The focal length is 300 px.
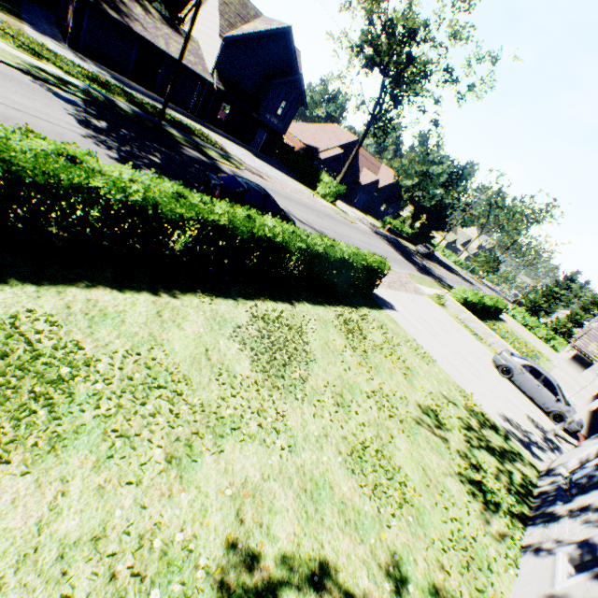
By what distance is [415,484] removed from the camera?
6438 millimetres

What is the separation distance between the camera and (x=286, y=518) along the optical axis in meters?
4.41

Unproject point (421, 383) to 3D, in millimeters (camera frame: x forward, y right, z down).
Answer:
(10523, 4324, 2976)

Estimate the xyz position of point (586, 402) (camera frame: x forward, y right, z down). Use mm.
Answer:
(16844, 16186, 5816)

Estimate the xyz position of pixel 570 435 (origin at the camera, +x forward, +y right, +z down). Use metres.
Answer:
(15.30, 13.89, 7.00)

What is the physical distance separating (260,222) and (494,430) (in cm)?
1101

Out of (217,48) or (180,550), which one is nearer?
(180,550)

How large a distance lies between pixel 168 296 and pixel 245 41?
104ft

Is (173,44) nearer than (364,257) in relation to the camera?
No

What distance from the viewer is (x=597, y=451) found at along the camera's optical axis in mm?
8836

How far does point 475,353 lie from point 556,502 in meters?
11.1

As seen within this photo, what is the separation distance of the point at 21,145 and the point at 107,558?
20.3ft

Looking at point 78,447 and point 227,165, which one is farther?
point 227,165

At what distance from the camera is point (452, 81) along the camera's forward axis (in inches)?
995

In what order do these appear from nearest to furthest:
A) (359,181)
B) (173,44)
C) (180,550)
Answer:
1. (180,550)
2. (173,44)
3. (359,181)

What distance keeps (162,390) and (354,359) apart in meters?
5.88

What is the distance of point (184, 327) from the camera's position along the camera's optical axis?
20.7ft

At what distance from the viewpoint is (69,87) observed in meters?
14.5

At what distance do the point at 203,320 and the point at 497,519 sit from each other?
8289mm

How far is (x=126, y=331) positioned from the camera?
543 cm

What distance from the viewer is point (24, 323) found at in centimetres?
450

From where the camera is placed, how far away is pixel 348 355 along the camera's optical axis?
923 cm

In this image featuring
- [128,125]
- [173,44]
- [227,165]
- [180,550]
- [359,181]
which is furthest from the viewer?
[359,181]
